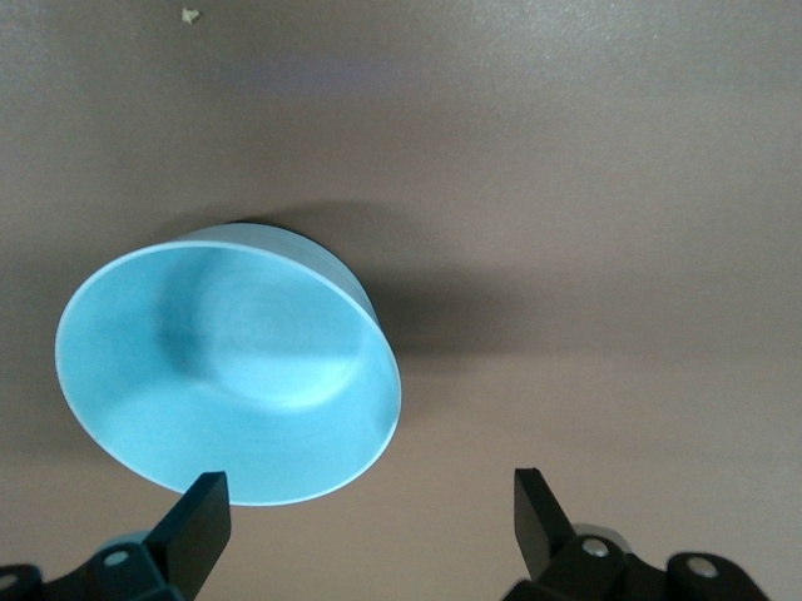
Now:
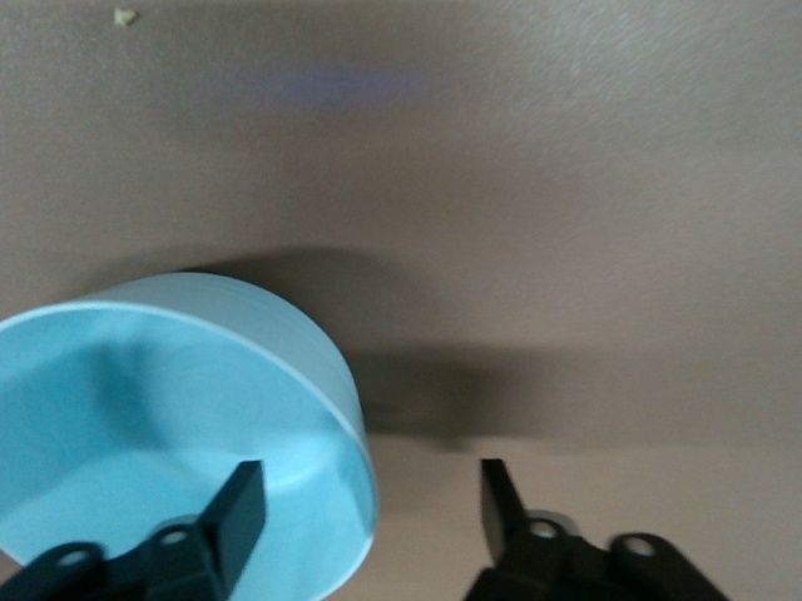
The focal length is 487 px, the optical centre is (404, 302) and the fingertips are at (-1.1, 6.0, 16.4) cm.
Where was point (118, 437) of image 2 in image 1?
[175, 366]
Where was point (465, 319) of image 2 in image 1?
[465, 255]
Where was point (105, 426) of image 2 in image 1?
[165, 357]
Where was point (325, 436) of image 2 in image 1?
[349, 358]
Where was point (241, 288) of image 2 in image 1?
[280, 233]
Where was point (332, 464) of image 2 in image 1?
[354, 382]
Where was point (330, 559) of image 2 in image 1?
[351, 455]
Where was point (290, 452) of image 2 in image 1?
[318, 374]
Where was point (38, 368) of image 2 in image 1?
[120, 307]
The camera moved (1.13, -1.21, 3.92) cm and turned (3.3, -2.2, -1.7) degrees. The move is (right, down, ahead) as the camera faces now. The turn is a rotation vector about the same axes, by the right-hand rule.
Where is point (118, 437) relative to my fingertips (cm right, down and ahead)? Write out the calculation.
Match in image 1: (175, 366)
Lens distortion: small
With the camera's turn undone = (175, 366) rotated by (-3.3, 2.2, 1.7) degrees = (193, 387)
Shift in x = 193 - 118 = 75 px
Pixels from centre = 193 - 404 = -211 px
Depth = (focal length * move right - pixels from centre * move ahead) / shift = (487 * 1.13 - (-211) * 3.92) / 75 = (550.31 - (-827.12)) / 75 = 1377.43 / 75 = 18.4 cm
Right of the camera = (x - centre x) * depth / focal length = (118 - 404) * 18.4 / 487 = -10.8 cm
Down from the camera = (y - centre y) * depth / focal length = (437 - 302) * 18.4 / 487 = 5.1 cm
From the fingertips = (right, down, depth) - fingertips = (-10.8, 5.1, 18.4) - (-1.1, 6.0, 16.4) = (-9.7, -0.9, 2.0) cm
Between the fingers? no
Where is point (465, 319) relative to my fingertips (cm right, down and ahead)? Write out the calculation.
Match in image 1: (465, 255)
Lens distortion: small
With the camera's turn undone = (465, 255) rotated by (-3.3, 2.2, 1.7) degrees = (485, 285)
Shift in y = 285 - 319 = -34 px
Pixels from centre = 285 - 302 = -17 px
Depth = (focal length * move down - pixels from centre * move ahead) / shift = (487 * (-1.21) - (-17) * 3.92) / (-34) = (-589.27 - (-66.64)) / (-34) = -522.63 / (-34) = 15.4 cm
Right of the camera = (x - centre x) * depth / focal length = (465 - 404) * 15.4 / 487 = 1.9 cm
Down from the camera = (y - centre y) * depth / focal length = (319 - 302) * 15.4 / 487 = 0.5 cm
From the fingertips = (right, down, depth) - fingertips = (1.9, 0.5, 15.4) - (-1.1, 6.0, 16.4) = (3.0, -5.5, -1.0) cm
Between the fingers? no
